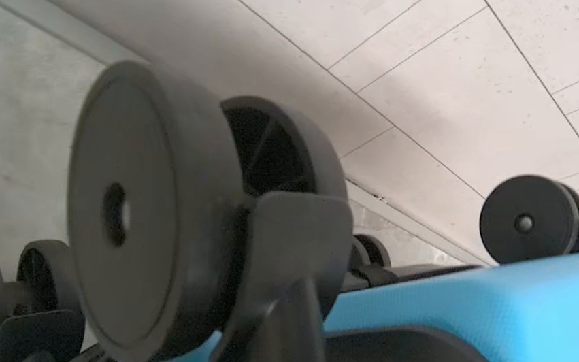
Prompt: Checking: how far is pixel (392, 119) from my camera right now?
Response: 458 mm

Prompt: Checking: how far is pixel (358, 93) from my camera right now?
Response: 430 mm

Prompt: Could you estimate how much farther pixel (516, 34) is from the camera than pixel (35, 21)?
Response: 68 mm

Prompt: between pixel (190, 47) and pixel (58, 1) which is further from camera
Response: Pixel (190, 47)

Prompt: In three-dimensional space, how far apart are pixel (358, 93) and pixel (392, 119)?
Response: 51 mm

